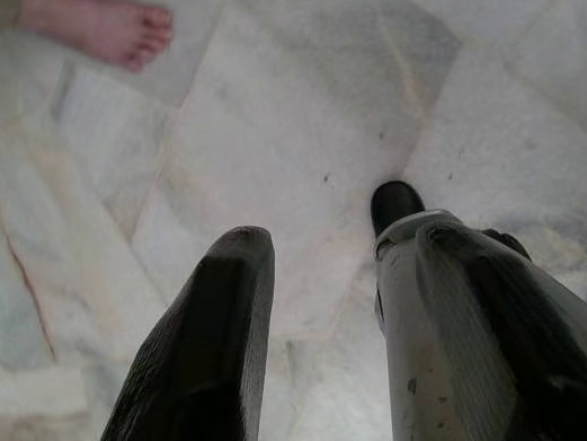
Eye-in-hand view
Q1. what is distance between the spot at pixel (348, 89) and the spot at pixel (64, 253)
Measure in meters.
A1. 0.534 meters

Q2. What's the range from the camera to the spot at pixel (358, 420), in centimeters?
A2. 67.3 centimeters

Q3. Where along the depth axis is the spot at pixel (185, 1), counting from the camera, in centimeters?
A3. 66.1 centimeters

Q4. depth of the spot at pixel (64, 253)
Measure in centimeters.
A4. 77.6 centimeters

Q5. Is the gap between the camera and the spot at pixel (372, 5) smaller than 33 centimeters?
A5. No

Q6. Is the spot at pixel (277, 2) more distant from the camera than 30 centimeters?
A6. Yes

